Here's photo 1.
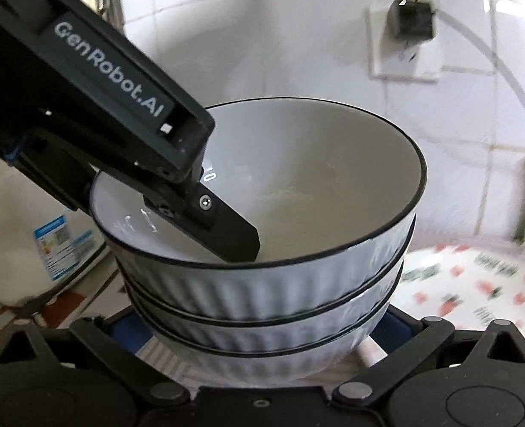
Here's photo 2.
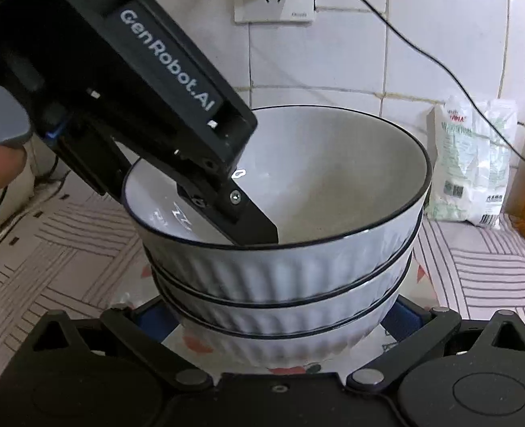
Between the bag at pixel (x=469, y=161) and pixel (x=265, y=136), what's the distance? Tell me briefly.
roughly 240 mm
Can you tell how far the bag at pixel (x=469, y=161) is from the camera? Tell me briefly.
265 mm, roughly.
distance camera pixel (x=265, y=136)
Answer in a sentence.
It's roughly 164 mm from the lens.
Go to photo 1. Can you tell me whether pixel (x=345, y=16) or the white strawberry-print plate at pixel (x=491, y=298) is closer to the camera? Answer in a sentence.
That would be the white strawberry-print plate at pixel (x=491, y=298).
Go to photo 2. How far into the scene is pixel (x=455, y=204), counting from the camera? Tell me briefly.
Close to 289 mm.
